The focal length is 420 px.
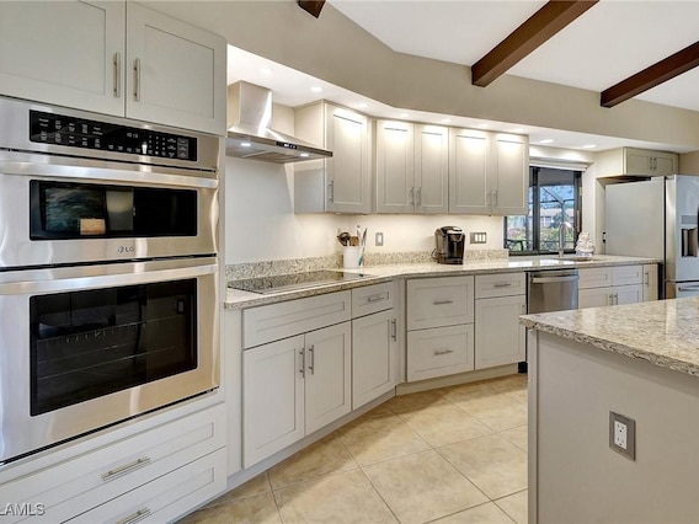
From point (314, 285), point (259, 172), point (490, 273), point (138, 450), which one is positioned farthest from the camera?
point (490, 273)

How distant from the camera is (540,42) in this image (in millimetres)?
2939

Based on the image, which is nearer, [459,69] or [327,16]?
[327,16]

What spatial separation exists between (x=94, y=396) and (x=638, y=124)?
5.23 metres

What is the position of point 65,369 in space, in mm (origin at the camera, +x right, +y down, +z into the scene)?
(-986, 375, 1475)

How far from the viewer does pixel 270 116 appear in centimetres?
264

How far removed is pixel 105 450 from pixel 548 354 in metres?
1.62

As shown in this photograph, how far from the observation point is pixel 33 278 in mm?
1383

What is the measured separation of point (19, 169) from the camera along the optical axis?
1348mm

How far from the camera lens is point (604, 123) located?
13.7 feet

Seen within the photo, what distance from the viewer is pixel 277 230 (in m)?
3.01

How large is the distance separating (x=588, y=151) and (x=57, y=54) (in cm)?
513

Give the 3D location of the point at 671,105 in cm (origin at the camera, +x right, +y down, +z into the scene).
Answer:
(350, -171, 455)

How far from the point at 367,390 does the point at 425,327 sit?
723 mm

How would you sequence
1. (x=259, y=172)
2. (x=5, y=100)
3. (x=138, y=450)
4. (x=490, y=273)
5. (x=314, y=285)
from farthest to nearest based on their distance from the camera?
(x=490, y=273), (x=259, y=172), (x=314, y=285), (x=138, y=450), (x=5, y=100)

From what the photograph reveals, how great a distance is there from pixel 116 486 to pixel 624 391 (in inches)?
69.2

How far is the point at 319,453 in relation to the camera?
241 cm

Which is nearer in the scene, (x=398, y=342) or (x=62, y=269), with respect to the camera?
(x=62, y=269)

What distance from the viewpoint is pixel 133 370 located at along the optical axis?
1655 millimetres

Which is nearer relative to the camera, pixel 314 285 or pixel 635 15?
pixel 314 285

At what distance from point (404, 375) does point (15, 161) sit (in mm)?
2649

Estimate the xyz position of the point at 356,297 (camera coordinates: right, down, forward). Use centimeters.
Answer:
(4, 22, 268)

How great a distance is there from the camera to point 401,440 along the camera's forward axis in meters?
2.54
